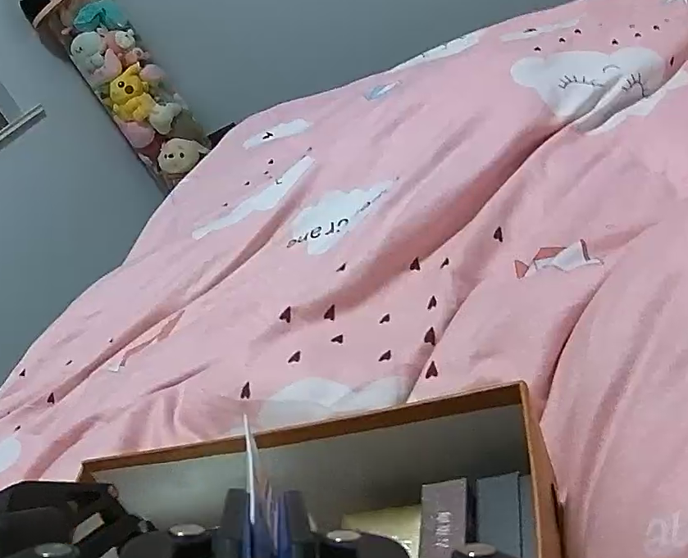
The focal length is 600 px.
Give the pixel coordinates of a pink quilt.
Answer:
[565, 235]

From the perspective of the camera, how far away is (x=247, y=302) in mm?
683

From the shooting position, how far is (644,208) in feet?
1.67

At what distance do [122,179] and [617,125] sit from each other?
6.468 feet

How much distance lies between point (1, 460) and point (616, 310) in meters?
0.63

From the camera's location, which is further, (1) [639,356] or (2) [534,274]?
(2) [534,274]

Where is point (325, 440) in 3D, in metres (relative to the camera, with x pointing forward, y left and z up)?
(0.323, 0.009, -0.086)

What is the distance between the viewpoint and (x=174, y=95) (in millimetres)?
2249

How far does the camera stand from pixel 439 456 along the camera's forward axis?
318 mm

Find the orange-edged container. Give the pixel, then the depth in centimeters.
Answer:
(538, 456), 25.5 centimeters

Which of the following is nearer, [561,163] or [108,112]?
[561,163]

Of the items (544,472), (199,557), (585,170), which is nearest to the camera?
(199,557)

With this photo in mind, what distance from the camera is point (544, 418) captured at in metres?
0.36

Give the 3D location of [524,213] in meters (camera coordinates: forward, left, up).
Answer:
(0.580, -0.175, 0.066)

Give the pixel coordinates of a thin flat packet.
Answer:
(257, 489)

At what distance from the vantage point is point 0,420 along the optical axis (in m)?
0.72

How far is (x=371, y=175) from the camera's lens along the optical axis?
29.31 inches

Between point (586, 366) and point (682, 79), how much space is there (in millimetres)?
523

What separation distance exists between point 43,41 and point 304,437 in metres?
2.29

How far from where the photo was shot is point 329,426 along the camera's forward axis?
0.32 metres
